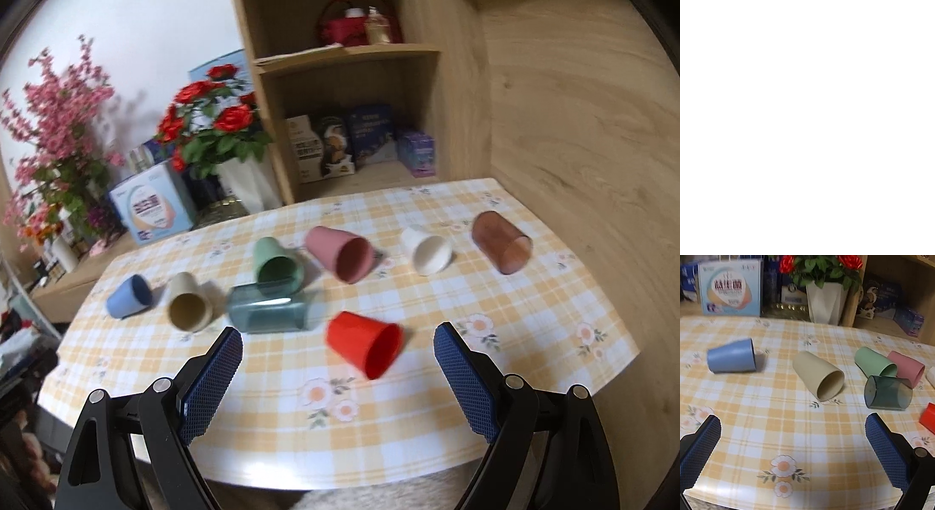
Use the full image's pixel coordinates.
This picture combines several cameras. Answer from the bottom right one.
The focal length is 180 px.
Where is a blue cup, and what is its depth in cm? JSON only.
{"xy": [731, 360], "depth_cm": 36.7}
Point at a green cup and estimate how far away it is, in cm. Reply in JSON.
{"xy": [874, 362], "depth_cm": 38.6}
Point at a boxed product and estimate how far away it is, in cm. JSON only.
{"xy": [730, 288], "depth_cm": 66.0}
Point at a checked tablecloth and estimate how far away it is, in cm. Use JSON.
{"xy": [764, 432], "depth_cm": 28.8}
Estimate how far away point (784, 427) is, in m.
0.301
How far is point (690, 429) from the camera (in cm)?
26.9
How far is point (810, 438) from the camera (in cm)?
28.6
